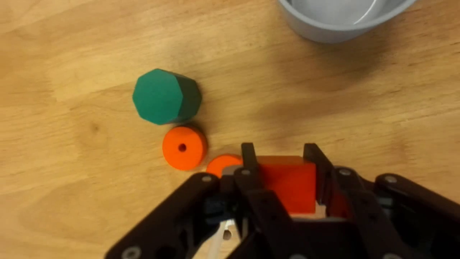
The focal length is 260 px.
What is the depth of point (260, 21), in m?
0.200
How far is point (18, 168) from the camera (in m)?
0.265
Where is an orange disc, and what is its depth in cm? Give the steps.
Pixel: (184, 140)
Opposite edges: (162, 141), (205, 155)
Size in the image = sqrt((205 - 162)^2 + (155 - 141)^2) = 45 px
Physical size ≈ 3.7 cm
Distance = focal length * physical size / size in the image = 260 * 3.7 / 45 = 21.4 cm
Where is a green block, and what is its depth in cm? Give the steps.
Pixel: (166, 94)
Opposite edges: (134, 89), (198, 108)
Size in the image = sqrt((198 - 134)^2 + (108 - 89)^2) = 67 px
Physical size ≈ 4.9 cm
Distance = focal length * physical size / size in the image = 260 * 4.9 / 67 = 19.0 cm
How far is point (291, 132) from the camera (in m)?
0.202
